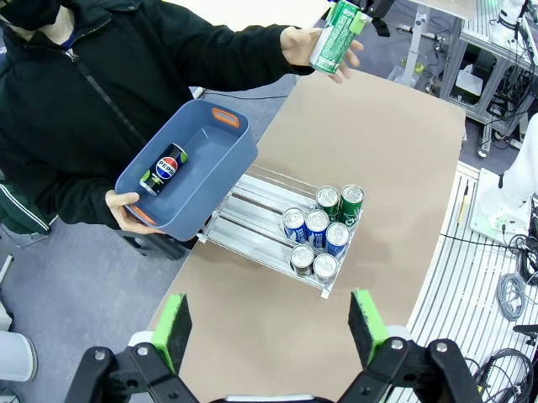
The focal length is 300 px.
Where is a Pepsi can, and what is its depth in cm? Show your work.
Location: (161, 171)
Edges: (146, 190), (181, 148)
Apparent size = sqrt((181 - 146)^2 + (190 - 148)^2) = 55 px
Physical size: about 11.9 cm
Distance = focal length * physical size / apparent size = 300 * 11.9 / 55 = 64.9 cm
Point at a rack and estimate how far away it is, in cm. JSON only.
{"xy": [245, 222], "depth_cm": 82.0}
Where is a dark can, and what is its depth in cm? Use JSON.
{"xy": [351, 197], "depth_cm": 65.0}
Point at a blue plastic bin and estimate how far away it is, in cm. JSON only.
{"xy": [215, 138], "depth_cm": 69.3}
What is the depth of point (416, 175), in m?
0.80
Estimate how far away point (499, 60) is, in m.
1.22
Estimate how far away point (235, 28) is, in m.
1.23
